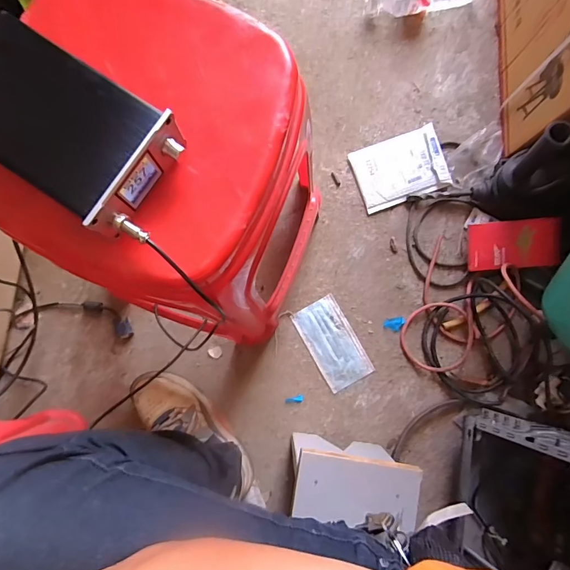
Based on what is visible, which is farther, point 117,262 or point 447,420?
point 447,420

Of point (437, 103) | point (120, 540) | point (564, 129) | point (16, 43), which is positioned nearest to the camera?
point (120, 540)

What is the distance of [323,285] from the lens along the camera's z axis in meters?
0.740

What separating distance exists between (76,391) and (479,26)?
111.1 centimetres

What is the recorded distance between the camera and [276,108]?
33.1cm

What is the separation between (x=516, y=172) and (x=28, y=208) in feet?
2.350

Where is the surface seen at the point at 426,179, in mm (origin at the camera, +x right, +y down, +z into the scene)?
(279, -207, 742)

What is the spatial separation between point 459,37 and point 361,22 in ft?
0.688

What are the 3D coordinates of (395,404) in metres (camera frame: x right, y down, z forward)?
(0.211, 0.228, 0.707)

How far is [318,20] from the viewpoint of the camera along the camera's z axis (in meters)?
0.803

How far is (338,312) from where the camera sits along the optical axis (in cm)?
73.0

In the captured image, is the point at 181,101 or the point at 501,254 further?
the point at 501,254

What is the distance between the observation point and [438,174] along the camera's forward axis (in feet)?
2.429

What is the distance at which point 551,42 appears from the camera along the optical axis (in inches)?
25.04

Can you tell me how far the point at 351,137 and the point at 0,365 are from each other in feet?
2.677

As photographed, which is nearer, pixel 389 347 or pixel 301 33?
pixel 389 347

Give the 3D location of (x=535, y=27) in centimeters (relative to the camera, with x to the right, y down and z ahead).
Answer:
(45.0, -46.2, 68.9)

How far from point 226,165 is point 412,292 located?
1.718 feet

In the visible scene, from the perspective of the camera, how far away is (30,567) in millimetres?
228

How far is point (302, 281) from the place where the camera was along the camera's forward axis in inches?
29.07

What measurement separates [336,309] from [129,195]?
50.3 centimetres

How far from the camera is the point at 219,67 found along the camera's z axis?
0.332 metres

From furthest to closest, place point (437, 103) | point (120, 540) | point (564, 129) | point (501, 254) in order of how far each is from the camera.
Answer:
1. point (437, 103)
2. point (501, 254)
3. point (564, 129)
4. point (120, 540)
